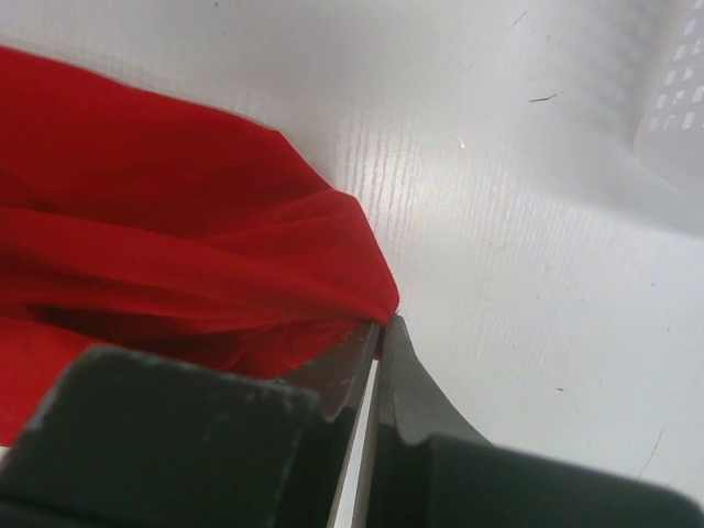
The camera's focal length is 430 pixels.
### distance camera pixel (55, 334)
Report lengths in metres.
Around 0.204 metres.

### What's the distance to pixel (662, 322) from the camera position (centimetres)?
Around 31.5 centimetres.

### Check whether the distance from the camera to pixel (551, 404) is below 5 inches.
Nope.

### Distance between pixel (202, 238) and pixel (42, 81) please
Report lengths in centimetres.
Around 9.2 centimetres.

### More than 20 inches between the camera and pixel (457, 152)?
Nope.

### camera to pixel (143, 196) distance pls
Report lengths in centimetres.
Around 20.6 centimetres.

